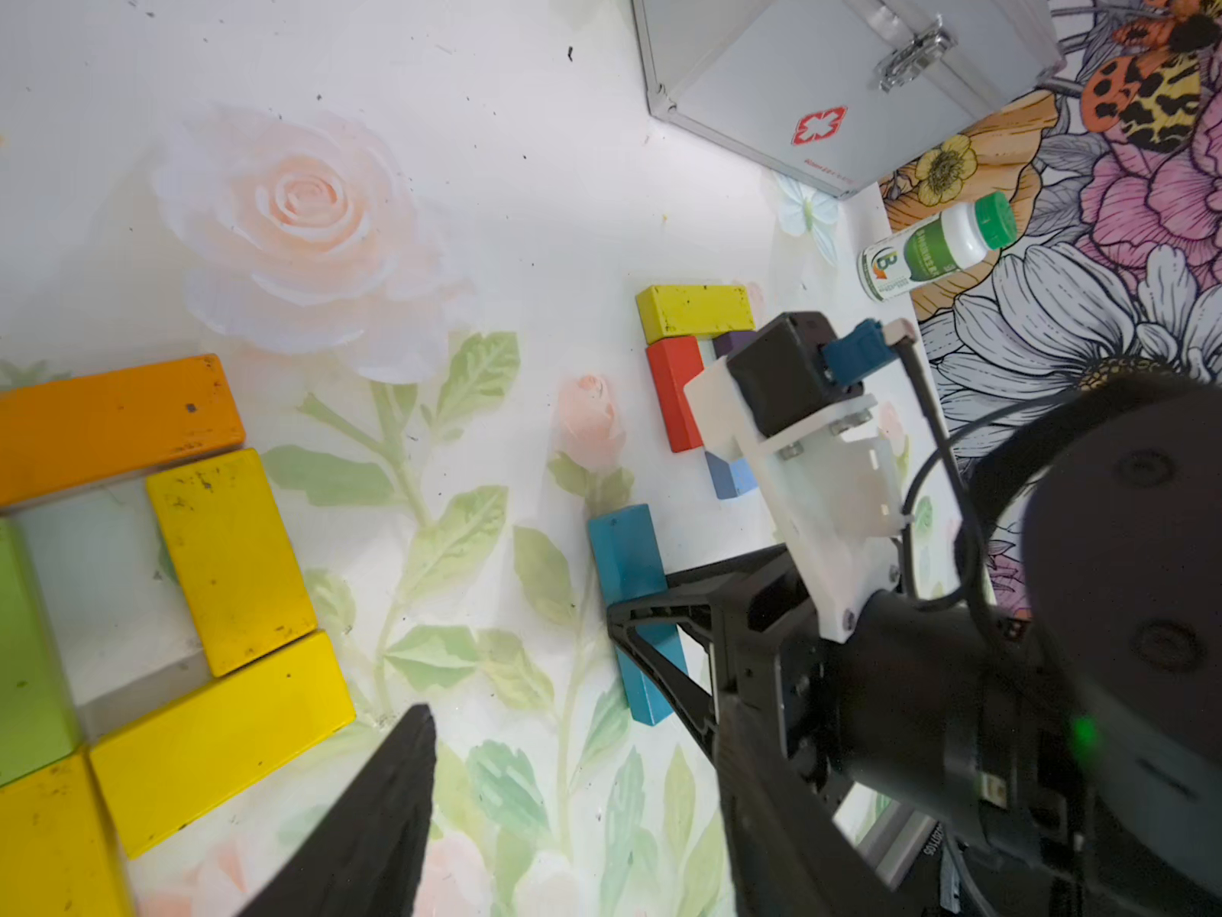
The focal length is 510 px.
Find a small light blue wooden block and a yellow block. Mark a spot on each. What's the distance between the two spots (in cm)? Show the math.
Small light blue wooden block: pixel (625, 542), depth ≈ 24.3 cm
Yellow block: pixel (182, 759), depth ≈ 14.3 cm
Gap in the image plane ≈ 13.8 cm
Depth gap = 24.3 − 14.3 = 10.0 cm
Distance = √(gap in the image plane² + depth gap²) = √(13.8² + 10.0²) = 17.0 cm
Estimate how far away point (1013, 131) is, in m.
0.514
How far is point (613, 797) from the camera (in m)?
0.233
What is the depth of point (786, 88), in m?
0.338
